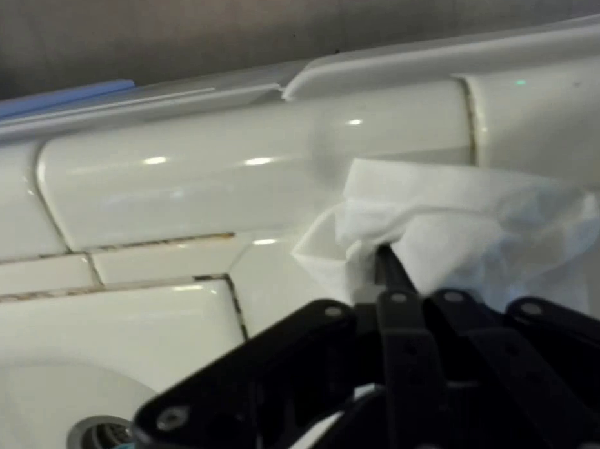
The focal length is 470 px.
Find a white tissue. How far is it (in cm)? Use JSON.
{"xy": [487, 230], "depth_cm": 14.8}
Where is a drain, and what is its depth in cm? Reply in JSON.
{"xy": [100, 431], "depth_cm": 53.5}
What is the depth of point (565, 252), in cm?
15.8
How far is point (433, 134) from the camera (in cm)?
15.4
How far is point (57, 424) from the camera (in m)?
0.523
